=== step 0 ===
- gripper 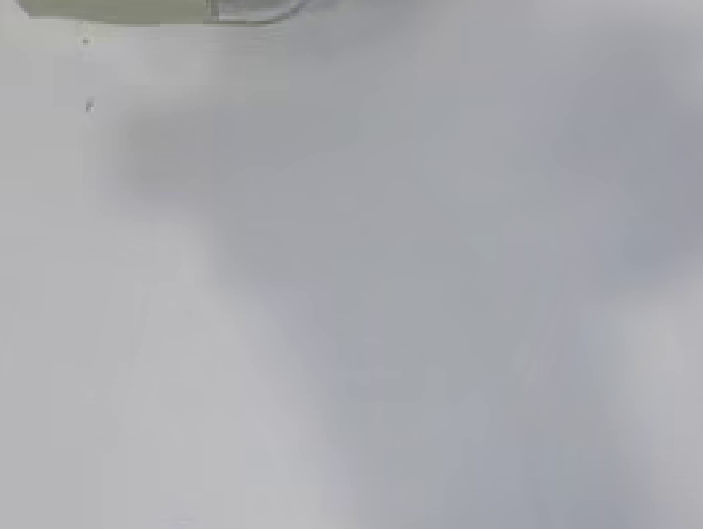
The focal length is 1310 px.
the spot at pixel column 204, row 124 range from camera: 36 centimetres
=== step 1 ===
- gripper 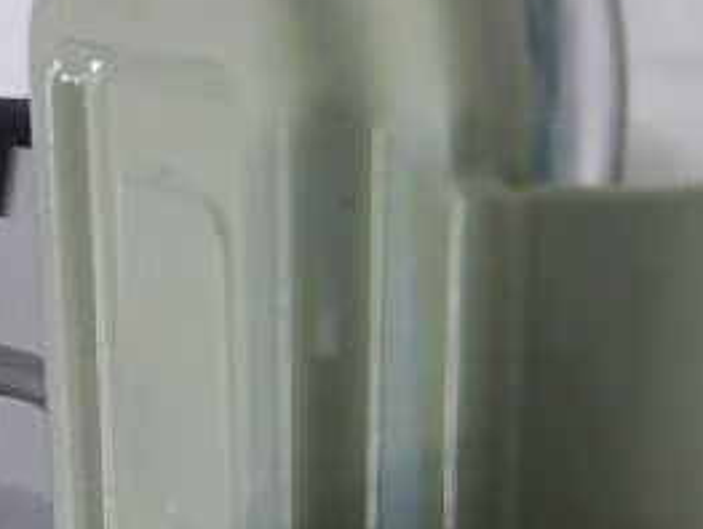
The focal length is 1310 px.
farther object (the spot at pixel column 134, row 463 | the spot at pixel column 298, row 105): the spot at pixel column 134, row 463
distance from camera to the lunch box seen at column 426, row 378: 9 centimetres
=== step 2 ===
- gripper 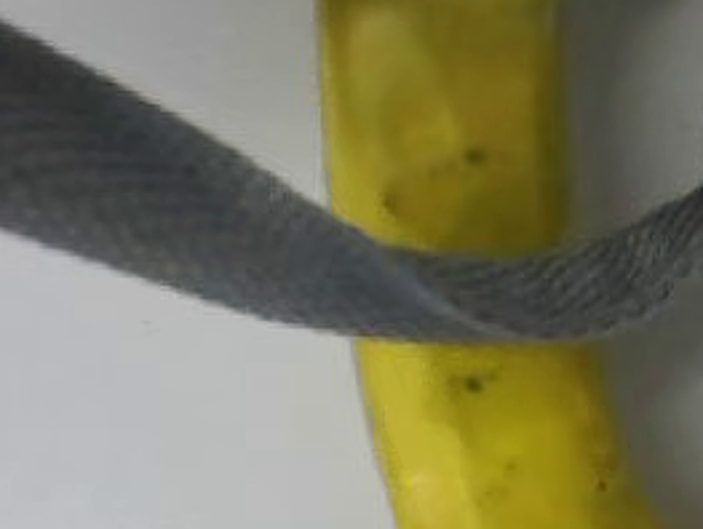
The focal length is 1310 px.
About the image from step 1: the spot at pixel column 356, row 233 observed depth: 9 centimetres
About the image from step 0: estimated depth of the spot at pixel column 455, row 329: 33 centimetres
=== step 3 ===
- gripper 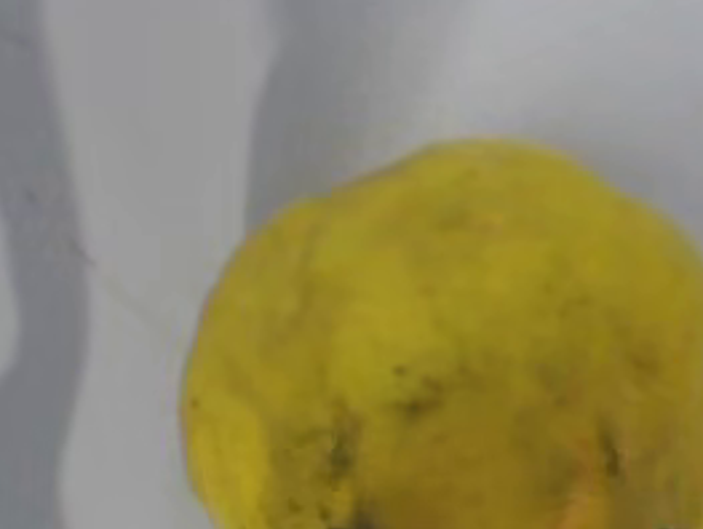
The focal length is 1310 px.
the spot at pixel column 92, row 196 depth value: 19 centimetres
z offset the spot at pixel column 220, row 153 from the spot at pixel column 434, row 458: 8 centimetres
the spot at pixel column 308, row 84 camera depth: 19 centimetres
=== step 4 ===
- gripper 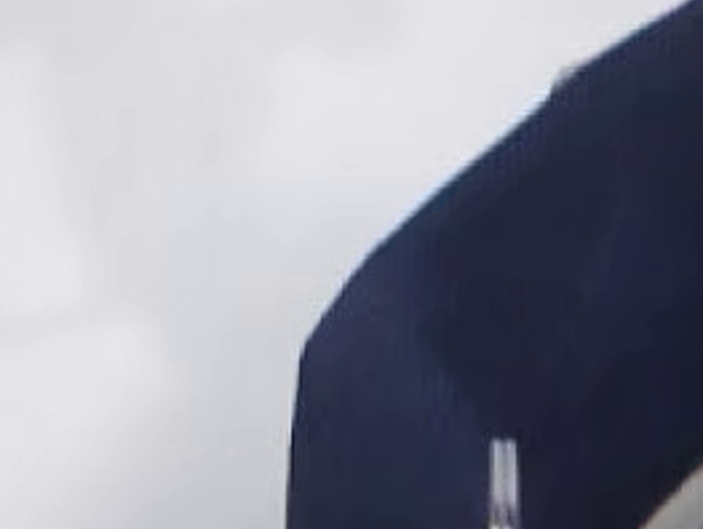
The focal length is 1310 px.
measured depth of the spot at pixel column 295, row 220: 54 centimetres
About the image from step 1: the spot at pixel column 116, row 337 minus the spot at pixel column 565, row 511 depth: 4 centimetres
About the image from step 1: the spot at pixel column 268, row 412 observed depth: 10 centimetres
